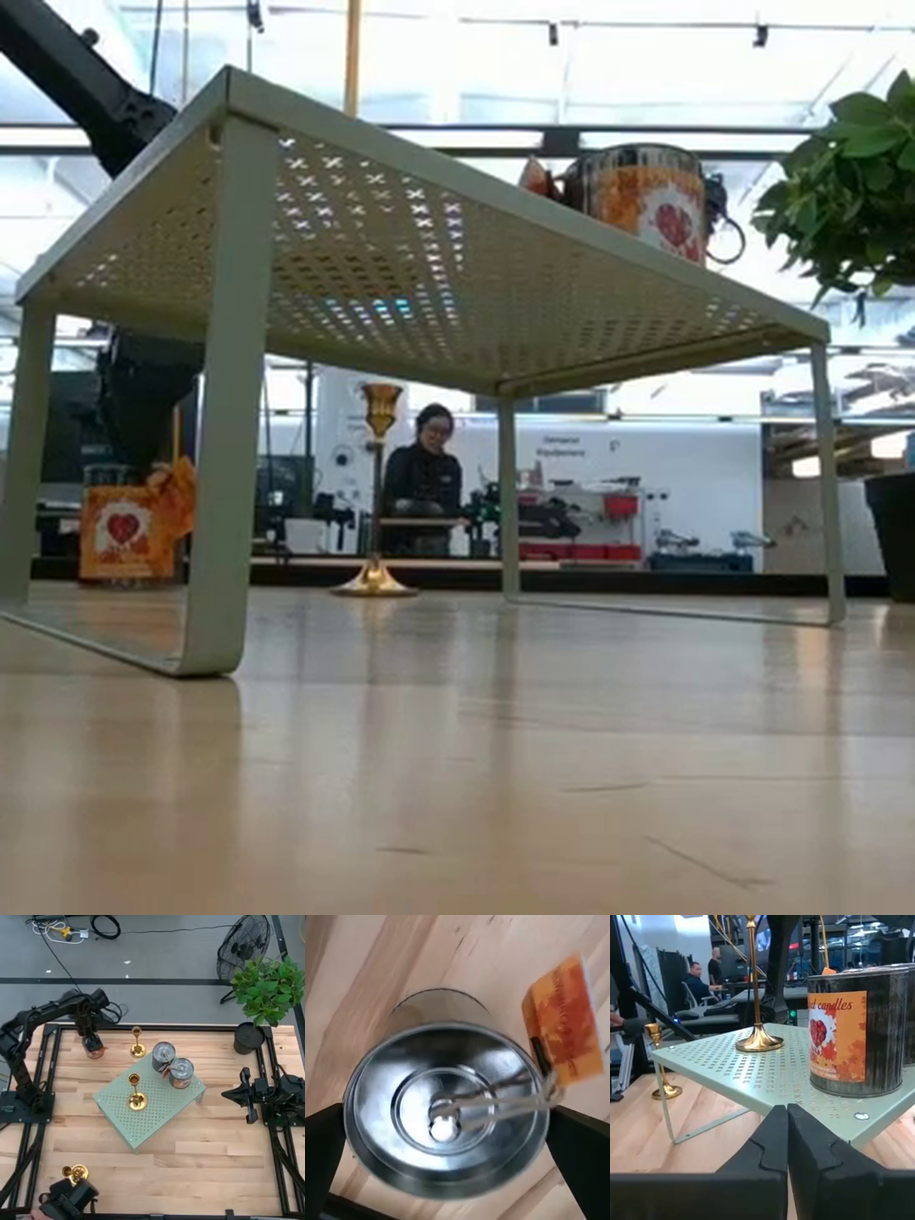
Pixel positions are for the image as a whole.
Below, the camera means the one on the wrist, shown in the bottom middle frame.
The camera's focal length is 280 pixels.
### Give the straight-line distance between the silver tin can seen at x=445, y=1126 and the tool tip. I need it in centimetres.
2.5

